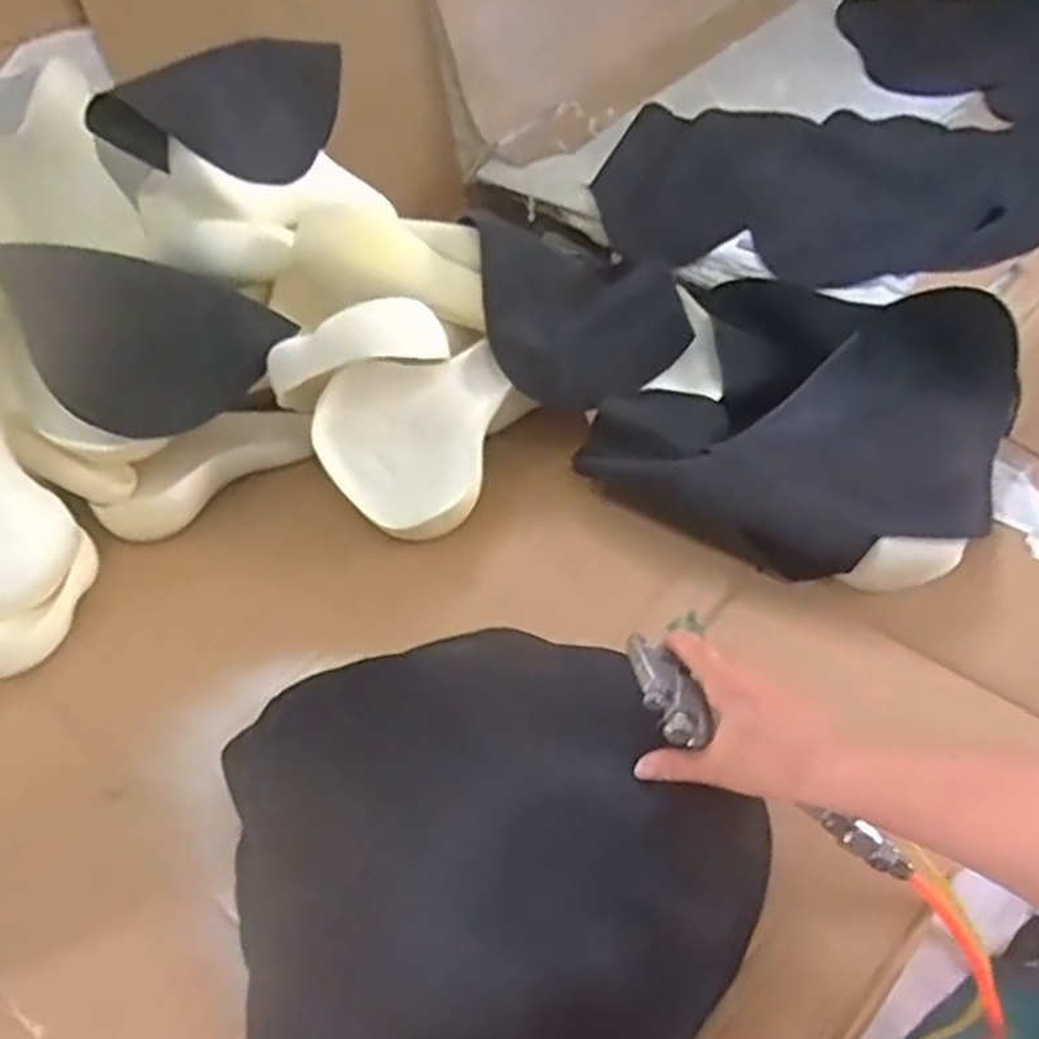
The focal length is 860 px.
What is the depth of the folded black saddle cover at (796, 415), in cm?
88.0
